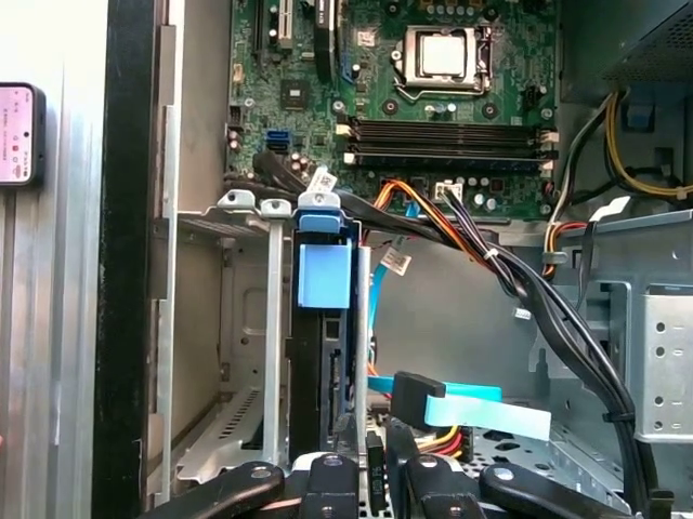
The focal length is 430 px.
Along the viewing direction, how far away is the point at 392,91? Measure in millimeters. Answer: about 318 mm
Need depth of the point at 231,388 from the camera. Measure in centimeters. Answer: about 32.5 cm
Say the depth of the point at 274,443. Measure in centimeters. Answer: about 17.9 cm
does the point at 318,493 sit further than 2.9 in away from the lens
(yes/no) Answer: yes
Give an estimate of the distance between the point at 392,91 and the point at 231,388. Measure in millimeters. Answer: about 255 mm
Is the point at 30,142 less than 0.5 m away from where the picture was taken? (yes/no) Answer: yes
